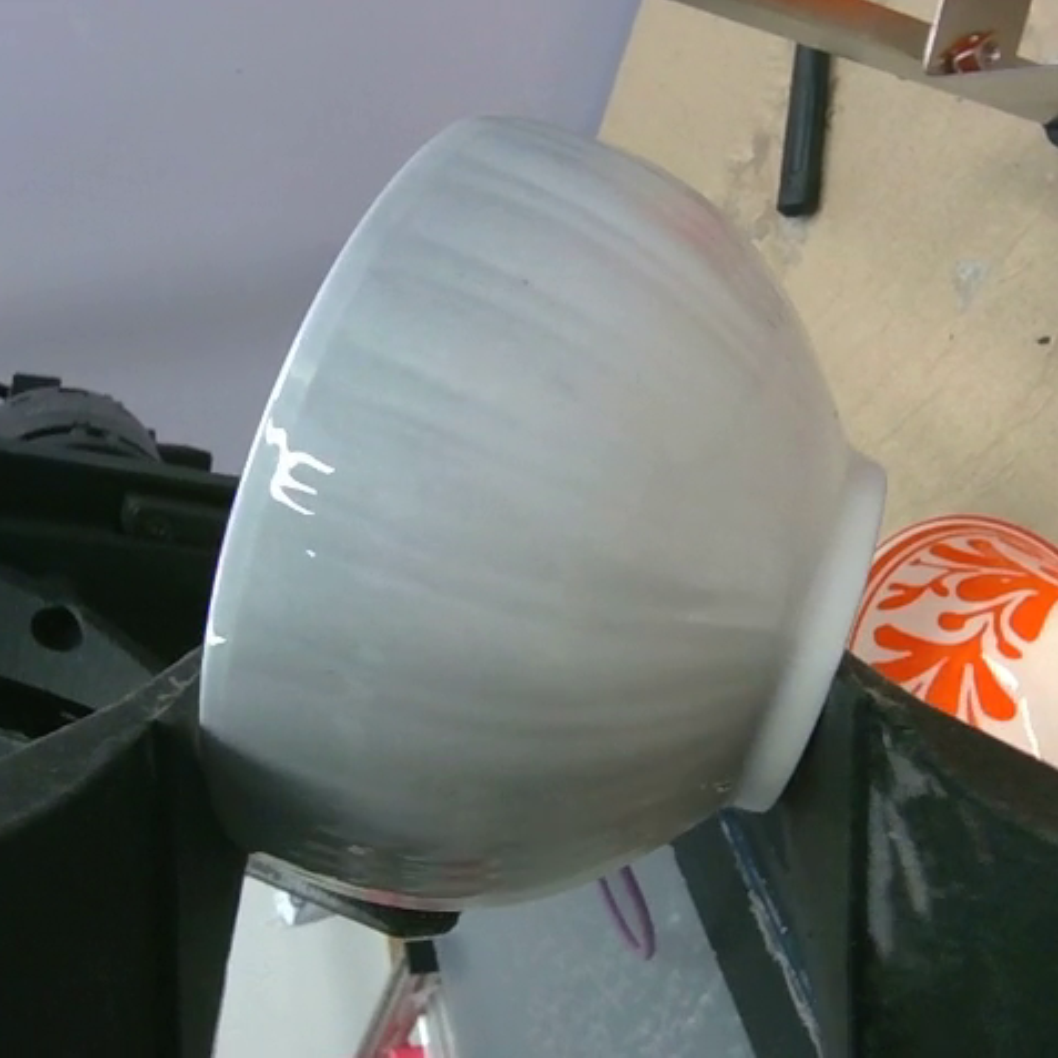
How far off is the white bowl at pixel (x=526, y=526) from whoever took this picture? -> 95 millimeters
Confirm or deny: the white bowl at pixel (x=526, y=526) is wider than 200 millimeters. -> No
